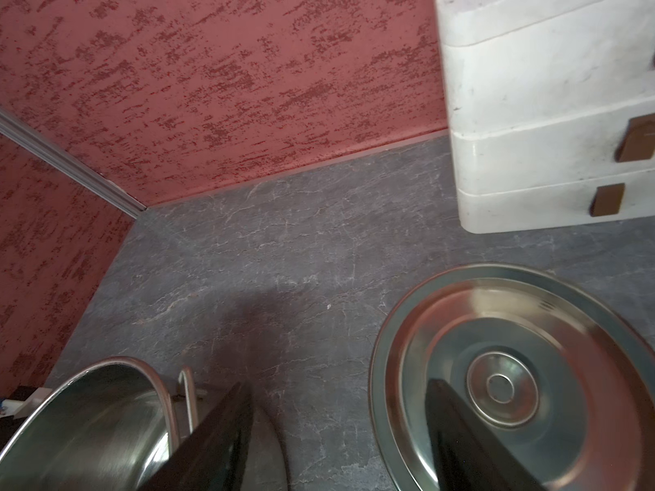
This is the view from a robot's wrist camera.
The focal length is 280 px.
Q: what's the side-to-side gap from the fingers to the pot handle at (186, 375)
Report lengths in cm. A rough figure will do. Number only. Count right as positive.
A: -12
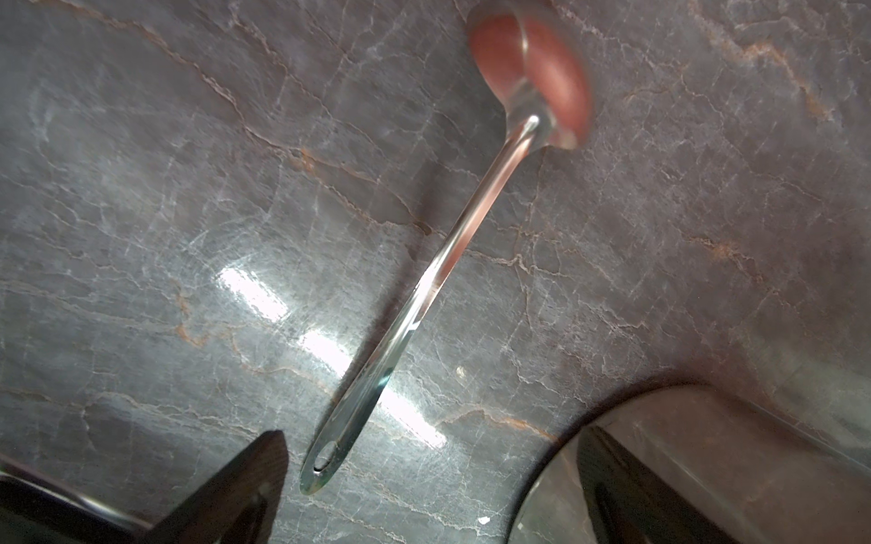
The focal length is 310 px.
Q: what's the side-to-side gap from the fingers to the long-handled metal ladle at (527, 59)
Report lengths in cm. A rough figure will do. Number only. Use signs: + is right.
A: 4
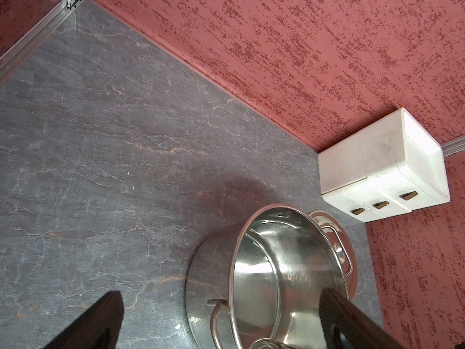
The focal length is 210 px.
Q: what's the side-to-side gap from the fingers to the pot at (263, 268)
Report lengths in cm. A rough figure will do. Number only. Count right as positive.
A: 10
